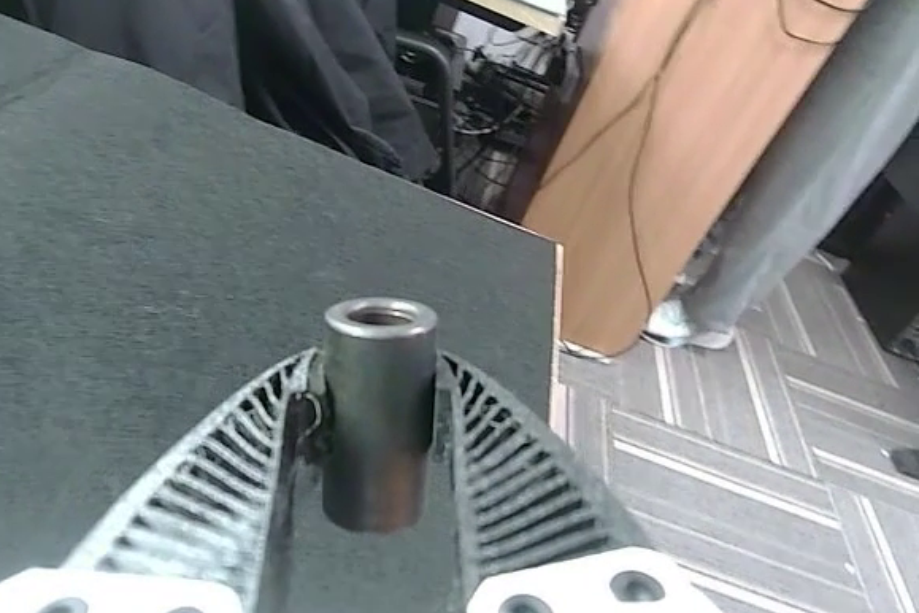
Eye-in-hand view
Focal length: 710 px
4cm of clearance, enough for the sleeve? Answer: Yes.
